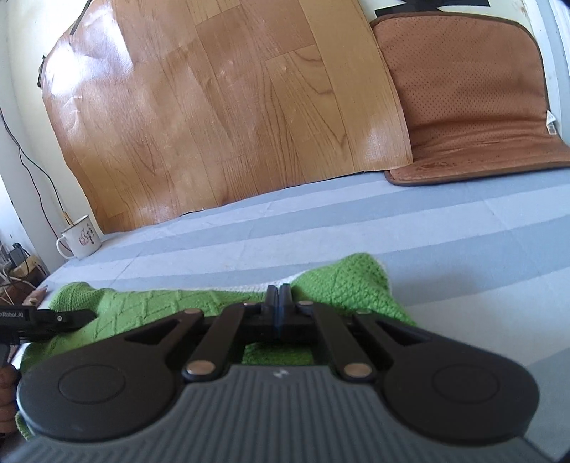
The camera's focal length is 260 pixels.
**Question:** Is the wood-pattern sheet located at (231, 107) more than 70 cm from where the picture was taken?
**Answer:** no

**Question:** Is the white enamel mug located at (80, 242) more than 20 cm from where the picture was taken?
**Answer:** yes

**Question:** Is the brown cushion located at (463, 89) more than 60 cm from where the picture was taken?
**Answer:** no

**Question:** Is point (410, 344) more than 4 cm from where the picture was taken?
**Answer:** yes

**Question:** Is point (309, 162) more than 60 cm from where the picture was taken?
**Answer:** no

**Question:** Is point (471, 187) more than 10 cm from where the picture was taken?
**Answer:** yes

